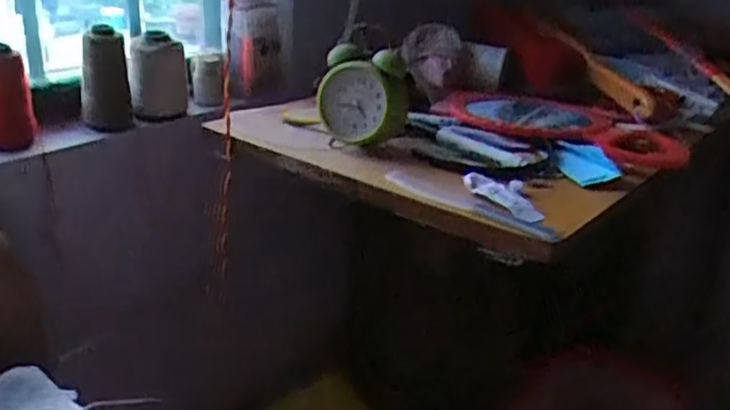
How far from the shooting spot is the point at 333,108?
0.695 metres

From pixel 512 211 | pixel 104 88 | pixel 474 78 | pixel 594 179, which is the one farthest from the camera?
pixel 474 78

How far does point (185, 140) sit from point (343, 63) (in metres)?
0.205

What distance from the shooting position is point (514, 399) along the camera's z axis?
44.91 inches

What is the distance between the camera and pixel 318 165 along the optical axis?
0.678m

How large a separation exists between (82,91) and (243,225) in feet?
0.752

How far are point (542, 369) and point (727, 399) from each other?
39.5cm

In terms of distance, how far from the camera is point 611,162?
63.3 cm

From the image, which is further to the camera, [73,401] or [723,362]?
[723,362]

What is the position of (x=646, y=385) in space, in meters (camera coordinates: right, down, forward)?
(0.508, 0.326, 1.252)

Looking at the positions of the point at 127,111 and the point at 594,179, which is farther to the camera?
the point at 127,111

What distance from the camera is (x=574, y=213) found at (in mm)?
572

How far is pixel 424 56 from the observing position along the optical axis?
85.8 centimetres

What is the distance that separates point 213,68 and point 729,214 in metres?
0.936

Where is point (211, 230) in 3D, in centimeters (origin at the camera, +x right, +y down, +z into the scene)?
(-17.9, 2.9, 81.1)

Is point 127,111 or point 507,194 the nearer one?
point 507,194

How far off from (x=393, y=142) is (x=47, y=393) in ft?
1.299

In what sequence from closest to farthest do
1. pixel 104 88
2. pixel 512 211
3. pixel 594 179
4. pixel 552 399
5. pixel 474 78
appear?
pixel 512 211, pixel 594 179, pixel 104 88, pixel 474 78, pixel 552 399

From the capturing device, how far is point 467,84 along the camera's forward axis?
872 millimetres

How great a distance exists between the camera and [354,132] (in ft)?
2.312

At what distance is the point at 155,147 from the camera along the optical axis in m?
0.772

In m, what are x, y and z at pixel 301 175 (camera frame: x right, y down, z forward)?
(-0.064, -0.030, 0.699)

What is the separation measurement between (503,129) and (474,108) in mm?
73
